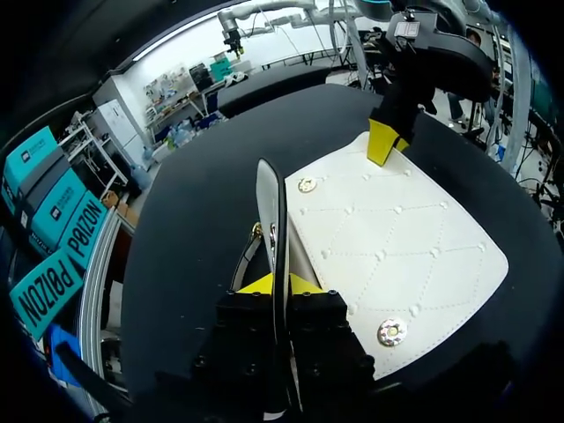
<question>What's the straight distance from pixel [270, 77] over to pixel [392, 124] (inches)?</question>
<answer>Around 49.6 inches</answer>
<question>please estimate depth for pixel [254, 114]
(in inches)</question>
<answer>Around 21.5 inches</answer>
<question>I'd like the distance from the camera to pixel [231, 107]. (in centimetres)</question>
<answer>Around 88.4 centimetres</answer>
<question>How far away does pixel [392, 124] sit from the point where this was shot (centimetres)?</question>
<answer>Around 13.3 centimetres</answer>
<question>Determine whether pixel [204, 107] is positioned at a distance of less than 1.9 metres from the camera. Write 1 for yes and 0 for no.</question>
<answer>0</answer>
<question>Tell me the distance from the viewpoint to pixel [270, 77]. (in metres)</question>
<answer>Around 1.058 metres</answer>
